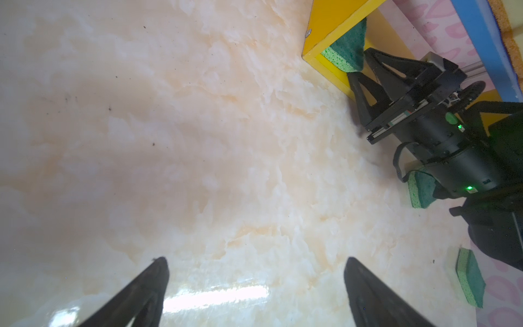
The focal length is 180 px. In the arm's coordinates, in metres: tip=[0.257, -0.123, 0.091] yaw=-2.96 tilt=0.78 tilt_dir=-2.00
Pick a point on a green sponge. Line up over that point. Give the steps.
Green sponge: pixel (344, 53)
Spot straight below the gripper: (206, 236)
Offset right in the picture ≈ 0.167 m
Offset up in the picture ≈ 0.208 m
Picture right, in the arm's axes = (cos(yaw), sin(yaw)) = (cos(-2.96), sin(-2.96)) = (-0.984, -0.181)
Picture up, in the arm's axes = (-sin(yaw), cos(yaw)) = (0.181, -0.984)
Move = offset right * picture right + offset up * picture up = 0.167 * (-0.984, -0.181) + 0.208 * (0.181, -0.984) = (-0.127, -0.235) m
Goal = tip + move = (0.257, -0.123) + (-0.127, -0.235) = (0.130, -0.358) m
Length of the move = sqrt((-0.127)^2 + (-0.235)^2) = 0.267 m
Lined up to begin with (within 0.02 m)? 0.267 >= 0.02, so no
